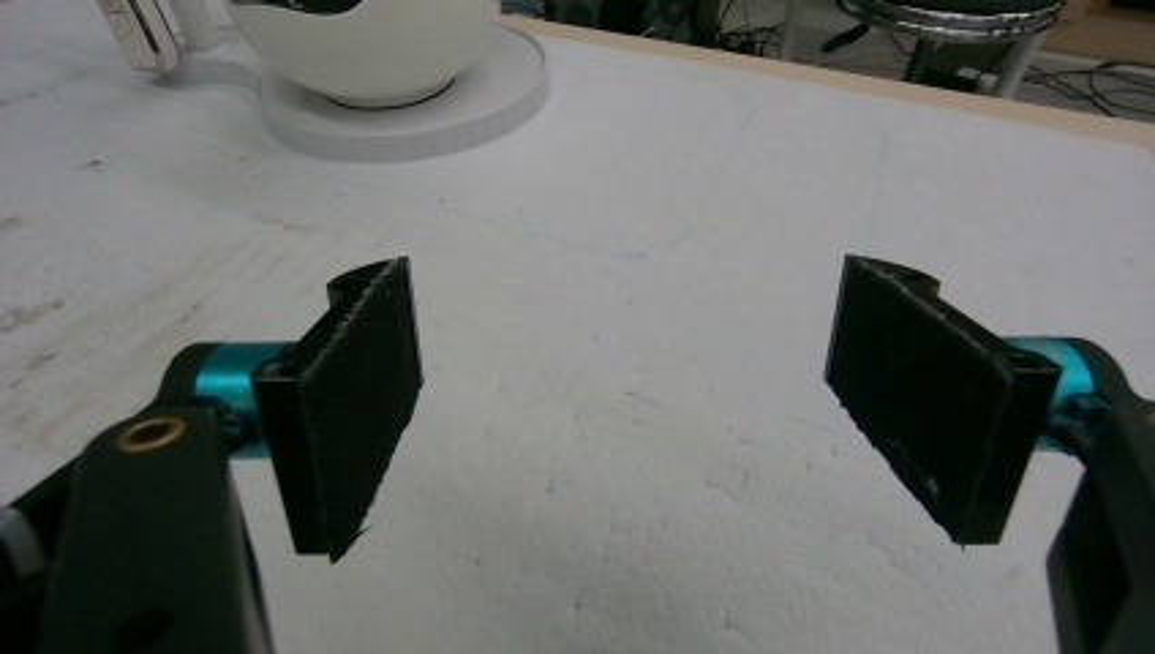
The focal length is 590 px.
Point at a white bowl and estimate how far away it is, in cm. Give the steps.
Pixel: (380, 55)
Edge pixels: (260, 54), (478, 54)
Size in pixels = 478 - 260 = 218 px
Real size: about 10.4 cm
Depth = focal length * real size / size in pixels = 590 * 10.4 / 218 = 28.1 cm
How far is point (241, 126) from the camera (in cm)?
32.6
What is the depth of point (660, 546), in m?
0.16
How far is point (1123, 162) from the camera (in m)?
0.29
